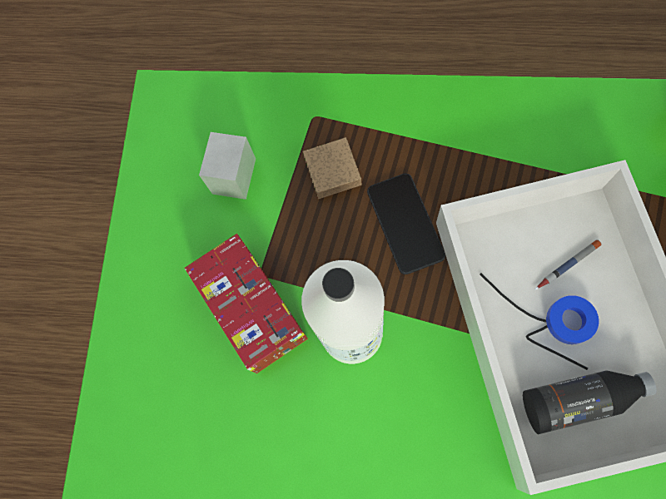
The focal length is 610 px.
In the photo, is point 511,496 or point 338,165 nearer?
point 511,496

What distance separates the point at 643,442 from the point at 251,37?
1620 mm

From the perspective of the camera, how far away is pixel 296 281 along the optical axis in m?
0.90

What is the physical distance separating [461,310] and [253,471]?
36.4 cm

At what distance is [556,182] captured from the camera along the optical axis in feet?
2.73

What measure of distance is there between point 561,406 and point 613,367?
4.72 inches

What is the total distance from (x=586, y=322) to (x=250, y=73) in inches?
25.24

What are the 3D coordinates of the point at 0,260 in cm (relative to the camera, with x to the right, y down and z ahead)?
(-97.7, 3.3, 179.1)

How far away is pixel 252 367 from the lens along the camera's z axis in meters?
0.81

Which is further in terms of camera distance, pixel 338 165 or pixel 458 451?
pixel 338 165

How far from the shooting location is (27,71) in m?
1.97

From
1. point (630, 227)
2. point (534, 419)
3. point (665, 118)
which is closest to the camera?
point (534, 419)

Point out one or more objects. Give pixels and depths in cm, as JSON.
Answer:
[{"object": "block", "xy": [227, 165], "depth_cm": 87.7}, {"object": "bottle", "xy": [584, 399], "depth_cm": 76.6}, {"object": "phone", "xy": [405, 224], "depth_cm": 90.2}]

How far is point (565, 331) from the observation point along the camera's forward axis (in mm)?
825

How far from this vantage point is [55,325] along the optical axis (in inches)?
67.85

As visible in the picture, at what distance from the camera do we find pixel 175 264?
0.92 m

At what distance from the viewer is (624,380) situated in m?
0.78

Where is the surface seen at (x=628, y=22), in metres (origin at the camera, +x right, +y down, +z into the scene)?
(0.905, -0.694, 1.865)
